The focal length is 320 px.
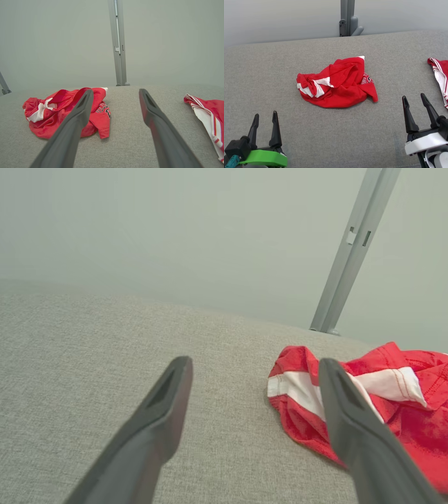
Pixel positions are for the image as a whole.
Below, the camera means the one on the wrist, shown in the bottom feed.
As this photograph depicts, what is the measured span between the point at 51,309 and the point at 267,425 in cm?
29.4

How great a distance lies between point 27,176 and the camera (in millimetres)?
681

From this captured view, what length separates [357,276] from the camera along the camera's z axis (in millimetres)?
763

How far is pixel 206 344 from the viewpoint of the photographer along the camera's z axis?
373 millimetres

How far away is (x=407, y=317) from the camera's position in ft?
2.645

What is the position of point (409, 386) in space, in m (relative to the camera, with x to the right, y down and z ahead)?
(0.148, 0.039, 0.237)

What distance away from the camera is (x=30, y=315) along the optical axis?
1.214 ft

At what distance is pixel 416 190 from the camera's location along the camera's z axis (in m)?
0.670

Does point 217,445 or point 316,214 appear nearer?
point 217,445

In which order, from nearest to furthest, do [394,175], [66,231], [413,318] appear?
[394,175], [66,231], [413,318]

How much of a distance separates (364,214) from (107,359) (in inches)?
25.60

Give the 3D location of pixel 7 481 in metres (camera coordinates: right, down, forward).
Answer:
(-0.136, 0.091, 0.196)

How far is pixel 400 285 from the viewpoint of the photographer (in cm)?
76.7

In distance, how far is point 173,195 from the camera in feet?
2.260

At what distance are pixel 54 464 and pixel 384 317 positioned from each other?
32.23 inches

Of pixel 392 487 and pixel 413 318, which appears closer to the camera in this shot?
pixel 392 487

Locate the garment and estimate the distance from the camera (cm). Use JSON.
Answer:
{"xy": [432, 431], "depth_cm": 24.4}

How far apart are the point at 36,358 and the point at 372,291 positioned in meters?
0.745
